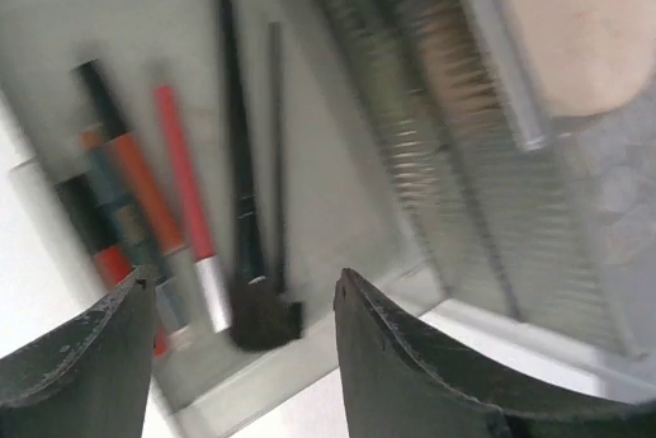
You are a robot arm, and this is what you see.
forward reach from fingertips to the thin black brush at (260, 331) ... 5.6 cm.
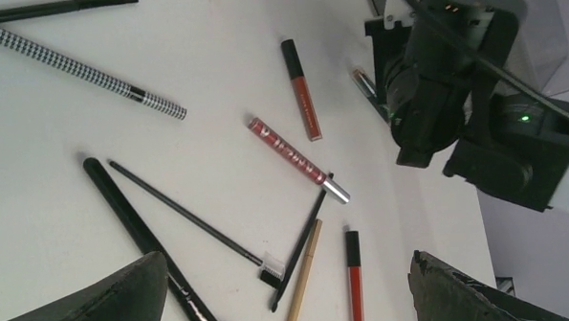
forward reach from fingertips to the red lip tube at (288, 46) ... 30.7 cm.
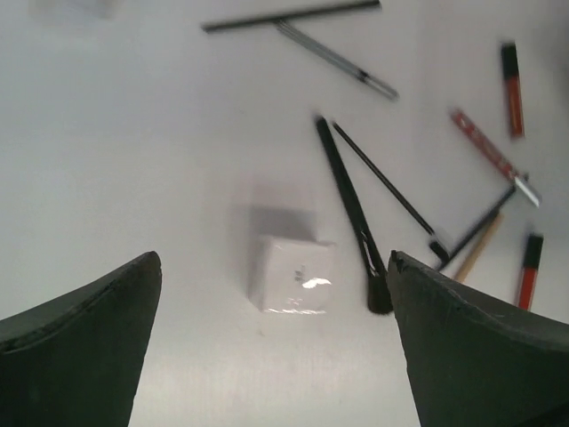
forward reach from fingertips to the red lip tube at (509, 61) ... 30.4 cm.
